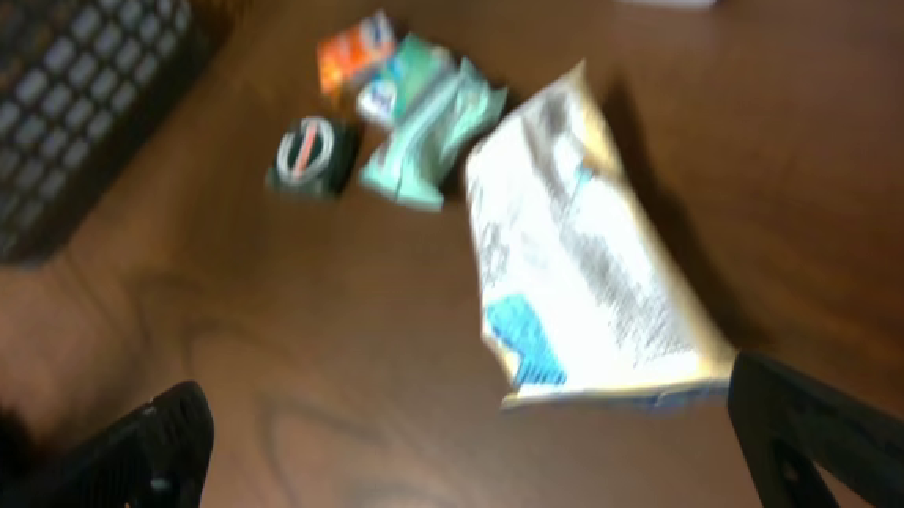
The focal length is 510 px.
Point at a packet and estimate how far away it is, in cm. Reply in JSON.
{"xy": [599, 329], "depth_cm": 25.5}
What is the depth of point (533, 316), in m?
0.270
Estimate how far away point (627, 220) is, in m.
0.272
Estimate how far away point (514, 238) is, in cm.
28.1
